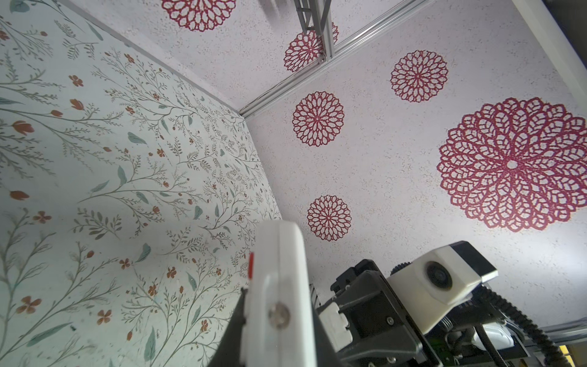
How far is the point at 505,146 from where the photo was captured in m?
0.637

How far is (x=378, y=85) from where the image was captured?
2.471 ft

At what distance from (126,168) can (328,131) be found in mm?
687

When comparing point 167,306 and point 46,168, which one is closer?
point 46,168

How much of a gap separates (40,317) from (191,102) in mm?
483

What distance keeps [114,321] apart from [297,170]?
0.714 meters

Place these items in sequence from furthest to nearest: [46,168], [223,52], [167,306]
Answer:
1. [223,52]
2. [167,306]
3. [46,168]

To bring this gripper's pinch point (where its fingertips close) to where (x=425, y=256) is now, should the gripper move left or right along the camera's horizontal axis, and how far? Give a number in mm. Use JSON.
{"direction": "right", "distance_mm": 129}

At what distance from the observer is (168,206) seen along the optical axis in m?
0.354

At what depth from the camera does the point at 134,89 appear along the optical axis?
0.391 meters

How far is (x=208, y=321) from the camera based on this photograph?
33.5 cm

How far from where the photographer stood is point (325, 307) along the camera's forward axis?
18.4cm

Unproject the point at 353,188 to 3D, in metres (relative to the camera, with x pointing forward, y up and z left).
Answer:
(0.789, -0.024, -0.295)

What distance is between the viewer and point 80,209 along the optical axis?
9.46 inches

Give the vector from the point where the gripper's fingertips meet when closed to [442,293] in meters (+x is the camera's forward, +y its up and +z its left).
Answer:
(0.072, -0.034, -0.136)

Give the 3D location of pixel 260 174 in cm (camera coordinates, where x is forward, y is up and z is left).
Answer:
(79.3, 2.5, 6.4)

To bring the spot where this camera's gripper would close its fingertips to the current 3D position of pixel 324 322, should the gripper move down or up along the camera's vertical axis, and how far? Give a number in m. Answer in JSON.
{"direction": "down", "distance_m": 0.061}

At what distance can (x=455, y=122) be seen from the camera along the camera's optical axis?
679 mm

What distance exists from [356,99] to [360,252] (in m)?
0.547

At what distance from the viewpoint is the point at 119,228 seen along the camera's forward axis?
0.886 feet

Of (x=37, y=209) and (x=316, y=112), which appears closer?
(x=37, y=209)

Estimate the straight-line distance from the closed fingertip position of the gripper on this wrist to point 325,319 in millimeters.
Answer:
109

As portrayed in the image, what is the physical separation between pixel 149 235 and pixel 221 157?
0.310 m

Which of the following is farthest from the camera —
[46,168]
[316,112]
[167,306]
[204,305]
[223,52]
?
[316,112]

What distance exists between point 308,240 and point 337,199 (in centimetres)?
19.8

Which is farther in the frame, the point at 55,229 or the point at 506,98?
the point at 506,98

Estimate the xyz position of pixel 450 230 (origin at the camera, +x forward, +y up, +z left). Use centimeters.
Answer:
(68.6, -15.4, -58.5)
